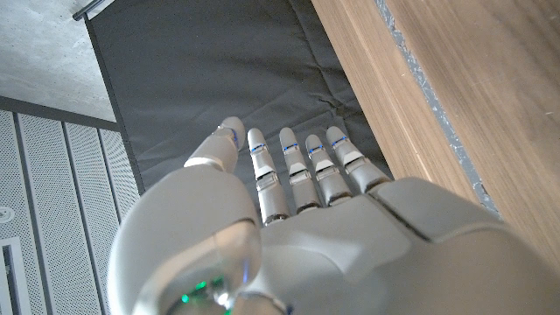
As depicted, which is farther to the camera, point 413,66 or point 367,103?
point 367,103

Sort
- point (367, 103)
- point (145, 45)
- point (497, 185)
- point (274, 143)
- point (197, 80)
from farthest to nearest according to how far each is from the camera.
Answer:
point (145, 45) → point (197, 80) → point (274, 143) → point (367, 103) → point (497, 185)

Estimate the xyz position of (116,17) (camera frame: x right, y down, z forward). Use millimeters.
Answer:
(-646, -541, 792)

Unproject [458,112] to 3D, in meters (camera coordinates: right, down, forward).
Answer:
(0.190, -0.048, 0.203)

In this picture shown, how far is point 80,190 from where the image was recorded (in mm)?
1163

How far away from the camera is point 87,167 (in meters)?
1.245

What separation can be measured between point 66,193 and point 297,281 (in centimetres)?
159.8

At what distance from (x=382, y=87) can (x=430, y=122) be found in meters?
0.122

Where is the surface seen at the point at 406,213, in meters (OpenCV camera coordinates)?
(0.041, 0.014, 0.060)

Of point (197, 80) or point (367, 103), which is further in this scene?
point (197, 80)

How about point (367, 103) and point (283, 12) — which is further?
point (283, 12)

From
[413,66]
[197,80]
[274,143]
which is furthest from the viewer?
[197,80]

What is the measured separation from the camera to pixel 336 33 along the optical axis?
1.561 ft

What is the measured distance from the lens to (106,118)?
4.772 feet

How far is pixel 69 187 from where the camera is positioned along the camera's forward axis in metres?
1.128

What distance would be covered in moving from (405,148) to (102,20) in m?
1.185

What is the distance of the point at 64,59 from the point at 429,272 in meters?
1.533

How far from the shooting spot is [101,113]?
4.571 ft

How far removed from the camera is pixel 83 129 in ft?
4.299

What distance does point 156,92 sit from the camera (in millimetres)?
728

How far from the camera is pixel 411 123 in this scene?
0.302 meters

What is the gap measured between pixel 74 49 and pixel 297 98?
1.173 meters

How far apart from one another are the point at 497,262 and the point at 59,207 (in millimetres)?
1604
